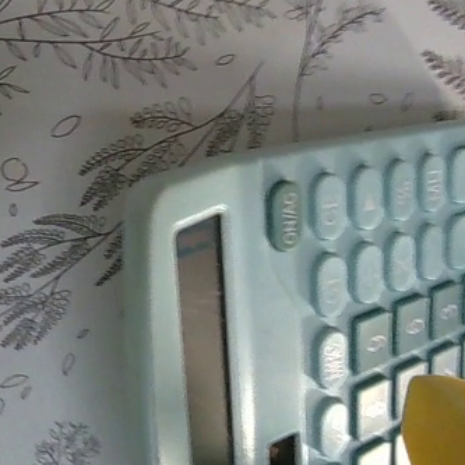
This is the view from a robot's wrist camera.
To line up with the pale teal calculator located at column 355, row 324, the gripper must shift right.
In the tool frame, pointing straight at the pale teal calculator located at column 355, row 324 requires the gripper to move down.
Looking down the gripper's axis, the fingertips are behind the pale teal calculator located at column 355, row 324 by 5.4 centimetres.
